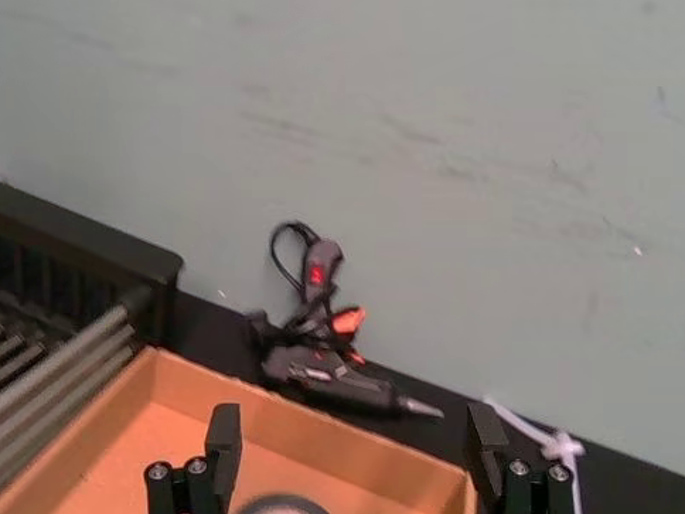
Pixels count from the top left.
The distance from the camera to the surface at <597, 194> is 33.4 cm.
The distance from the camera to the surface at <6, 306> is 36.5 cm.
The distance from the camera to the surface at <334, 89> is 35.3 cm.
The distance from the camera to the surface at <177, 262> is 32.8 cm.
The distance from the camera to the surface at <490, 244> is 36.5 cm.
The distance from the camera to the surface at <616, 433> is 40.2 cm.
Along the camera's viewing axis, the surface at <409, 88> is 33.9 cm out.
